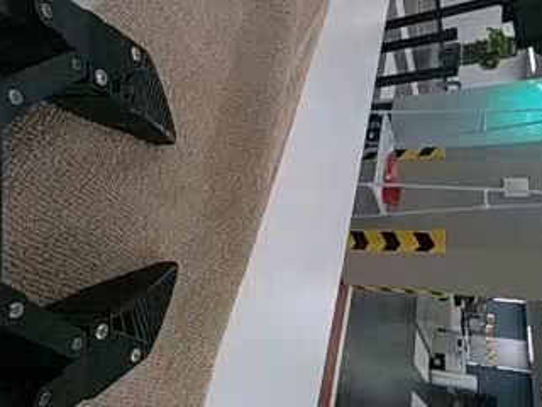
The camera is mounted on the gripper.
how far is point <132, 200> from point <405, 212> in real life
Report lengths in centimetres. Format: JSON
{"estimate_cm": 202}

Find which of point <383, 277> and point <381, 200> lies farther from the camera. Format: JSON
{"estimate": "point <383, 277>"}

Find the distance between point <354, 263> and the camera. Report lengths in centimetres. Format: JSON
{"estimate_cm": 243}

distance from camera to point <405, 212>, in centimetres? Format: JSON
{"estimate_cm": 203}

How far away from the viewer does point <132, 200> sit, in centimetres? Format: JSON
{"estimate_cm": 19}

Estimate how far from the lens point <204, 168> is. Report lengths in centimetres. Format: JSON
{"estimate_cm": 23}

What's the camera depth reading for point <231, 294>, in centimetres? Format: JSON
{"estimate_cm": 24}

